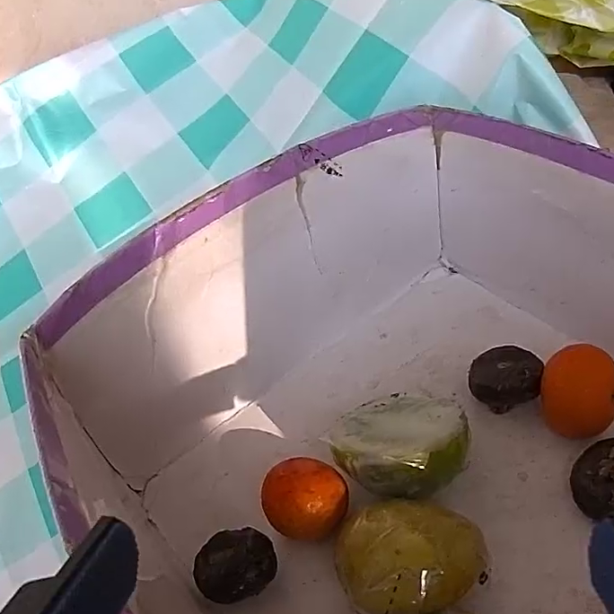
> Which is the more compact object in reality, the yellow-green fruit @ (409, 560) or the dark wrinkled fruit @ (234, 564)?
the dark wrinkled fruit
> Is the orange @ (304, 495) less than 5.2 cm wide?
yes
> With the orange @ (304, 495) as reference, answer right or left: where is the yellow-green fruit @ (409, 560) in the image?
right
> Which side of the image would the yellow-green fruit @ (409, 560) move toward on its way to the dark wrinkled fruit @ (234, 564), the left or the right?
left
